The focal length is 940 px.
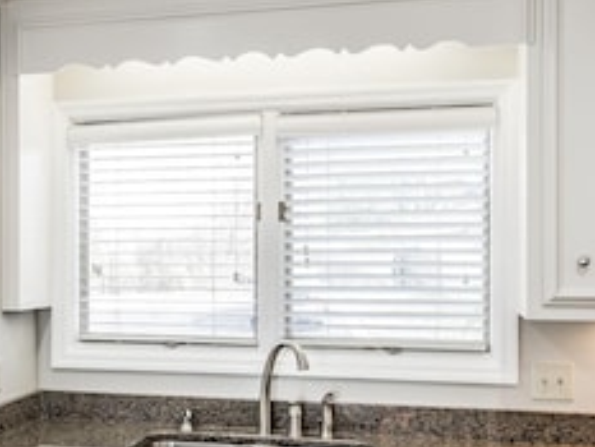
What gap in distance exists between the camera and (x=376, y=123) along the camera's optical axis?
317cm

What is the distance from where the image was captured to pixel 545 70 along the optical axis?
2.79 metres

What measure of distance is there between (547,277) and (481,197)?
445mm

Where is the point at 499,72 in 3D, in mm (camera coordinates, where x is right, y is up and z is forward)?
(626, 471, 3145)

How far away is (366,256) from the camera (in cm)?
319

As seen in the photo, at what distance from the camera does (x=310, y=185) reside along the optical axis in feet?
10.6

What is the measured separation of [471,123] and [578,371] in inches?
33.2

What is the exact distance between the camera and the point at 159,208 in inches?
131

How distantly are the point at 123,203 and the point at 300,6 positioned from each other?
947 millimetres

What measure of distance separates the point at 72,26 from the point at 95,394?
4.18 feet

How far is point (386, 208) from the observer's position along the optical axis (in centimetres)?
318

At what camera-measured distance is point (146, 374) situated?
3.26 meters

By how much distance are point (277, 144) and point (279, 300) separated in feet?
1.74

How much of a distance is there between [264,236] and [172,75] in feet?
2.15

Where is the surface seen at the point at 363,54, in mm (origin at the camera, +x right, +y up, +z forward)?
(207, 551, 3208)

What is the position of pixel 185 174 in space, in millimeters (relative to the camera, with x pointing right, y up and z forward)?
(-400, 170, 3305)

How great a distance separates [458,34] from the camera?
2844 millimetres

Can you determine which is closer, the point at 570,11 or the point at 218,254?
the point at 570,11

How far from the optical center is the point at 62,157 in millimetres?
3324
